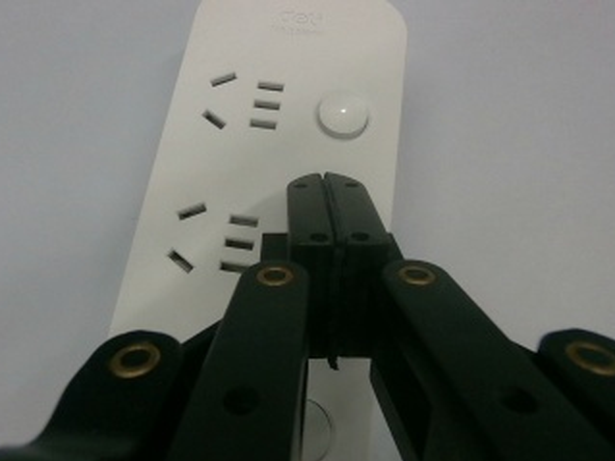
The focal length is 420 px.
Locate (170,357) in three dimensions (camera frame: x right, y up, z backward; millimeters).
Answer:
(-20, -19, -61)

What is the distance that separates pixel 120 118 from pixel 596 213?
0.178 metres

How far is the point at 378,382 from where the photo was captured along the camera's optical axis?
0.082 m

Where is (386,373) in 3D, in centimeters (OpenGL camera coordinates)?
(1.4, -2.6, -7.7)

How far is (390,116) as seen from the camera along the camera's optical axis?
5.01 inches

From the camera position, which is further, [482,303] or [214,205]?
[482,303]

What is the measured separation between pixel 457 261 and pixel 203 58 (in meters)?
0.108

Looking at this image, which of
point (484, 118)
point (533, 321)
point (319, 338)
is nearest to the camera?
point (319, 338)

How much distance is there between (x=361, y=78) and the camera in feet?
0.431

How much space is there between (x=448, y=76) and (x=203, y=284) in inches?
4.95

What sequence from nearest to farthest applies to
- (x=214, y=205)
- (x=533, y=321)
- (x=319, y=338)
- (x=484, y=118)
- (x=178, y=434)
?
(x=178, y=434) < (x=319, y=338) < (x=214, y=205) < (x=533, y=321) < (x=484, y=118)

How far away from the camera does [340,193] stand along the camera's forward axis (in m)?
0.099

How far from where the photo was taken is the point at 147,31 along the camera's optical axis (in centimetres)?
17.3

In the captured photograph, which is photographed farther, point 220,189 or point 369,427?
point 220,189

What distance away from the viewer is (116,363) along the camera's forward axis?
0.059m

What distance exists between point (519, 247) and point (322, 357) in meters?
0.092

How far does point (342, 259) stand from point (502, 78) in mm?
128

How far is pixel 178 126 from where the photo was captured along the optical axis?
126 millimetres

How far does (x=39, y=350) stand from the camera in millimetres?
132

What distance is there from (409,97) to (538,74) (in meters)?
0.053

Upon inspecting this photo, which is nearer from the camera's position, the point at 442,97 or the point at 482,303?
the point at 482,303

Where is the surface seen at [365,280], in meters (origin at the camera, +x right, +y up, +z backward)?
(0.011, -0.010, -0.083)

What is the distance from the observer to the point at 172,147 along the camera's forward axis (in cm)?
12.4
